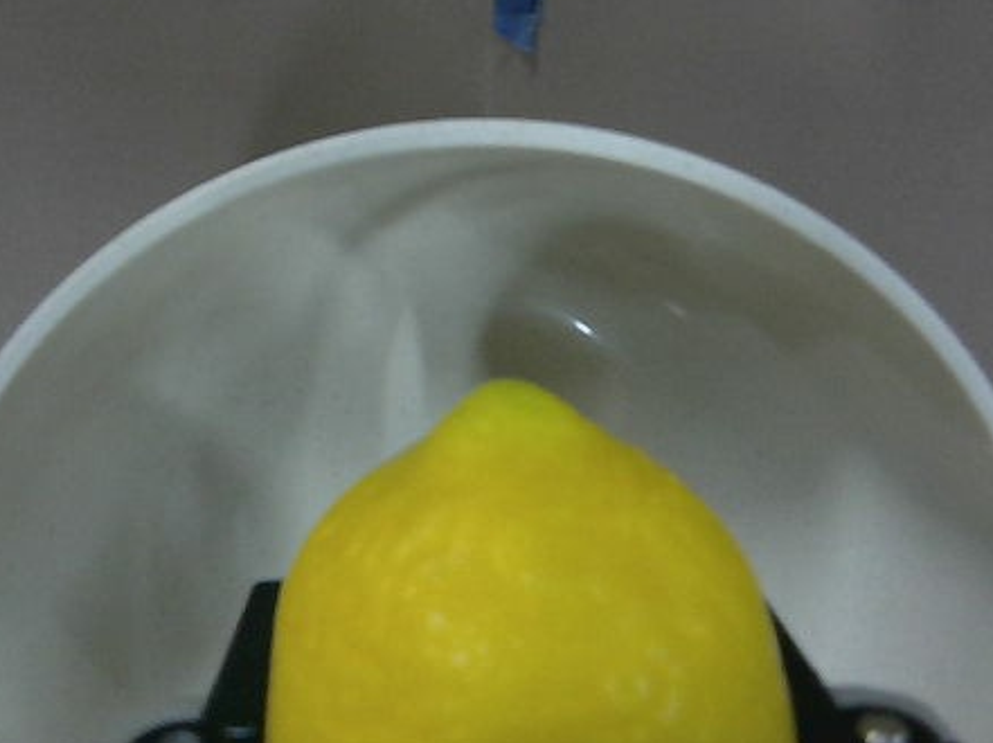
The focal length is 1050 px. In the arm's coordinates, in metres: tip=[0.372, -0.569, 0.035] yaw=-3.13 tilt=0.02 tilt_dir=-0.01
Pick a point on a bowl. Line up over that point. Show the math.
Bowl: pixel (293, 386)
Spot straight below the gripper: (498, 629)
Gap right in the image ≈ -0.036 m
Gap up in the image ≈ 0.030 m
Image right, in the arm's axes = (cos(yaw), sin(yaw)) = (cos(-3.13), sin(-3.13)) = (-1.000, -0.012)
Image up, in the arm's axes = (-sin(yaw), cos(yaw)) = (0.012, -1.000)
Move = gap right × image right + gap up × image up = -0.036 × (-1.000, -0.012) + 0.030 × (0.012, -1.000) = (0.036, -0.030) m
New position = tip + move = (0.372, -0.569) + (0.036, -0.030) = (0.408, -0.599) m
Length of the move = √(0.036² + (-0.030)²) = 0.047 m
Lined up to begin with (within 0.02 m)? 0.047 ≥ 0.02, so no
